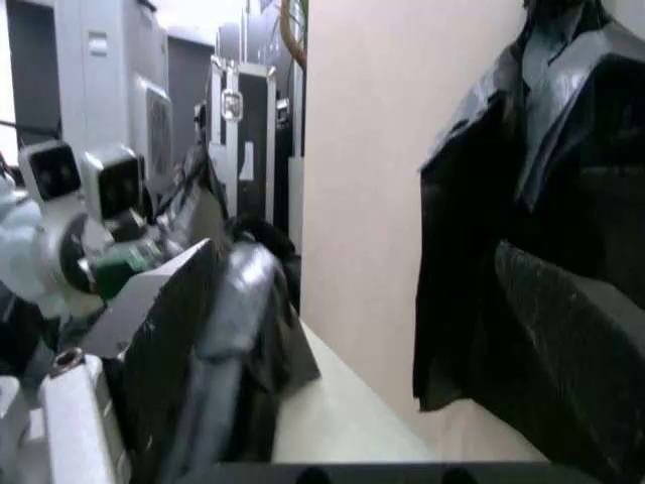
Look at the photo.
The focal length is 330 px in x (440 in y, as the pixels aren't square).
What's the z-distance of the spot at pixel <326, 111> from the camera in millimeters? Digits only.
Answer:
775
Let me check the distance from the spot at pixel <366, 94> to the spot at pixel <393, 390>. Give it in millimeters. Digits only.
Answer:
424
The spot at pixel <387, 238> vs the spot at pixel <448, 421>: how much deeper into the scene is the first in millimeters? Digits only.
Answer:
109
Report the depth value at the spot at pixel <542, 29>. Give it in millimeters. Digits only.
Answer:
330
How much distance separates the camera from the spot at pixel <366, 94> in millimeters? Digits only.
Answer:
643
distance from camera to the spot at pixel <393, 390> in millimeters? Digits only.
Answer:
587
